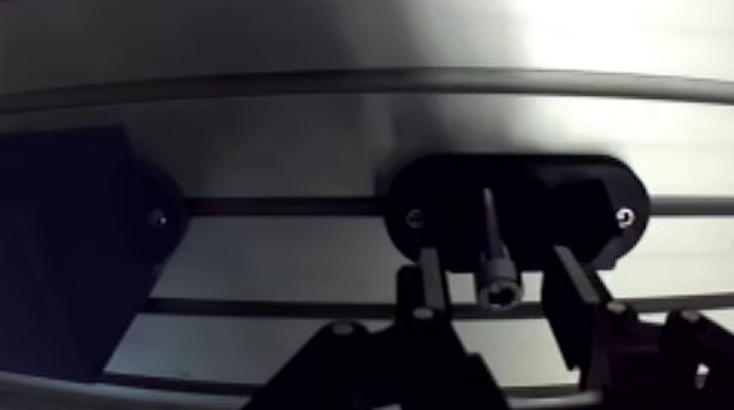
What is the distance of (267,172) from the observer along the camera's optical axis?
22.4cm

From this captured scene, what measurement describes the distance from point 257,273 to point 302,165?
0.054m

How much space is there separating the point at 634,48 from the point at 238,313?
199 millimetres

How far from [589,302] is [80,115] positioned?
0.201 m

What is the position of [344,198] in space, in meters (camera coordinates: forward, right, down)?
(0.234, -0.009, -0.002)

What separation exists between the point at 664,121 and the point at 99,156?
8.51 inches

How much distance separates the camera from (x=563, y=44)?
0.195m

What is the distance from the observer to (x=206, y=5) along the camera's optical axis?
198mm

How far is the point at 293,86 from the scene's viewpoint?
215 mm

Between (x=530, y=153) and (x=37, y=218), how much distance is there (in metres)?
0.174

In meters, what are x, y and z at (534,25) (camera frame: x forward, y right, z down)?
(0.193, 0.058, -0.064)

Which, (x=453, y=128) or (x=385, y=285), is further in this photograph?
(x=385, y=285)

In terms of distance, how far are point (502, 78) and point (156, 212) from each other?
0.144m

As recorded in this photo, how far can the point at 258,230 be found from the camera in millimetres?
236

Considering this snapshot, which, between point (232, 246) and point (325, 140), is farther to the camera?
point (232, 246)

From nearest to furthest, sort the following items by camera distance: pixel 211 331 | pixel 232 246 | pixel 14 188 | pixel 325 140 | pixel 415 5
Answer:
pixel 14 188 < pixel 415 5 < pixel 325 140 < pixel 232 246 < pixel 211 331

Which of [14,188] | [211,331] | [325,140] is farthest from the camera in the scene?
[211,331]

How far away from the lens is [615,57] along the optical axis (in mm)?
195

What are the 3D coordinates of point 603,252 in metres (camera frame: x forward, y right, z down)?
(0.197, 0.084, 0.017)

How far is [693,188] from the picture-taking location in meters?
0.214

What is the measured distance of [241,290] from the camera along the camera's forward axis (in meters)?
0.249

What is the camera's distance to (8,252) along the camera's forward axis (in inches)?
6.58

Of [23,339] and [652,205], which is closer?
[23,339]
